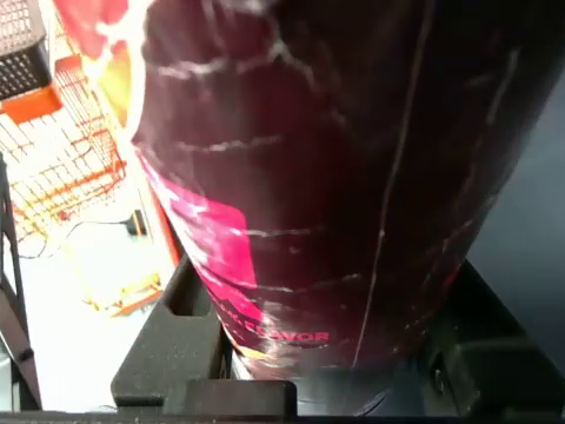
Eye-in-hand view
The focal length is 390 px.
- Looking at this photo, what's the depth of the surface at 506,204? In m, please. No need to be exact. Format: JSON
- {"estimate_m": 0.24}
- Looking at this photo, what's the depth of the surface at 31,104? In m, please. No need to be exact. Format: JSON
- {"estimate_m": 0.61}
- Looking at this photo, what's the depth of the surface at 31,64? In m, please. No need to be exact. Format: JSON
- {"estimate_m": 0.57}
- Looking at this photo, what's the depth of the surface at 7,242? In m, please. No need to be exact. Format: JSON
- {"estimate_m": 0.39}
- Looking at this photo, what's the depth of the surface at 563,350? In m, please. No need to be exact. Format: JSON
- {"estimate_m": 0.19}
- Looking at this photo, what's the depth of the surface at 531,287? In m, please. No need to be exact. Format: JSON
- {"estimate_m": 0.21}
